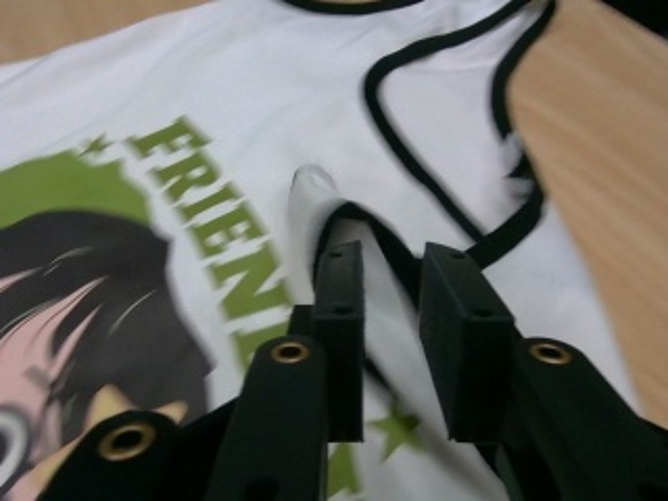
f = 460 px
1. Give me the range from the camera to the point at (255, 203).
about 0.180 m
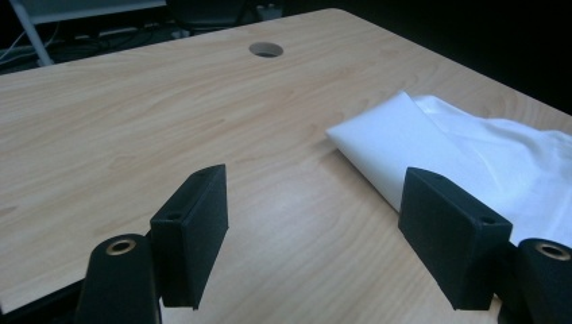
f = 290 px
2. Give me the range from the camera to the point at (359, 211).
about 0.237 m
